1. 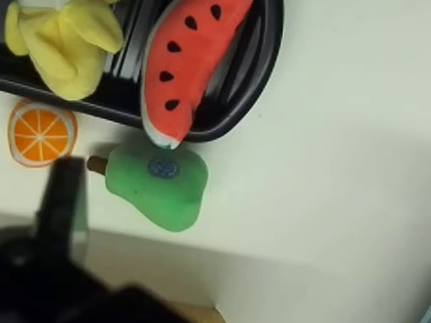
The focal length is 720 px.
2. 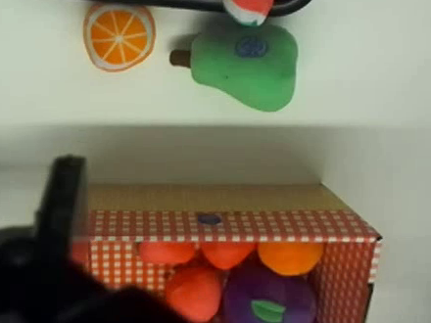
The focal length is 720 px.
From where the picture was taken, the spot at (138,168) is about 643 mm away.
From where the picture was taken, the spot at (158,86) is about 597 mm away.
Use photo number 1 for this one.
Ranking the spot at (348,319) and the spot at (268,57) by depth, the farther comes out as the spot at (348,319).
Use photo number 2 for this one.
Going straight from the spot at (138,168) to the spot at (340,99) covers 185 mm.
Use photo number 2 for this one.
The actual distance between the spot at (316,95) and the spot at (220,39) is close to 114 mm.
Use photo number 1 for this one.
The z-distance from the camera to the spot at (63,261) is 115 mm.
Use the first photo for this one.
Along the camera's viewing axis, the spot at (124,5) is 533 mm out.
